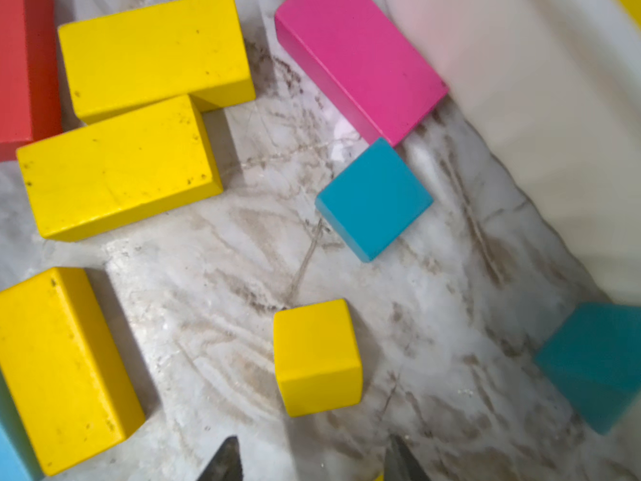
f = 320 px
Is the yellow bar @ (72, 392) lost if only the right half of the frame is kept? Yes
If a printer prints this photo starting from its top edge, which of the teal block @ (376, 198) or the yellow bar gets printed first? The teal block
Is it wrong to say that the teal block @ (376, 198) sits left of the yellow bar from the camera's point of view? Yes
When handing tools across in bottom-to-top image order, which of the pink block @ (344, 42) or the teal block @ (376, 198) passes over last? The pink block
